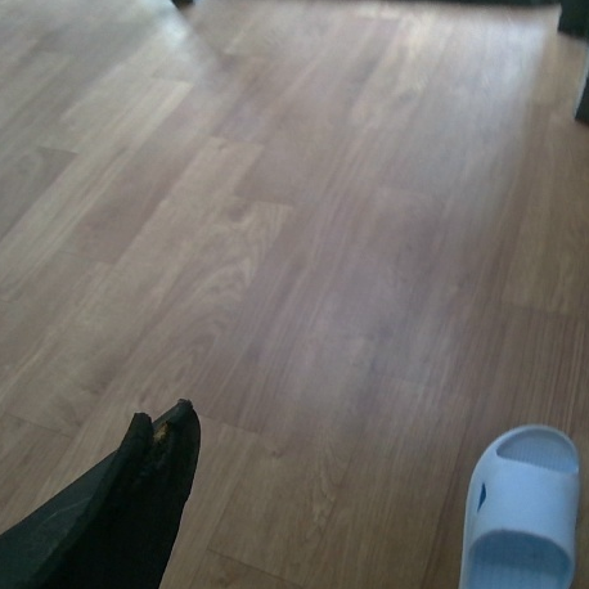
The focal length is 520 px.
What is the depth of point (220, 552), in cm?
50.1
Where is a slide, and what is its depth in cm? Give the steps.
Location: (525, 516)
Edge pixels: (464, 515), (574, 525)
Span in pixels = √((574 - 464)² + (525 - 515)²) = 110 px
Physical span ≈ 9.1 cm
Distance from the camera = focal length × physical span / span in pixels = 520 × 9.1 / 110 = 43.0 cm
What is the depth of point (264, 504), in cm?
51.7
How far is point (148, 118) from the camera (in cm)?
87.9
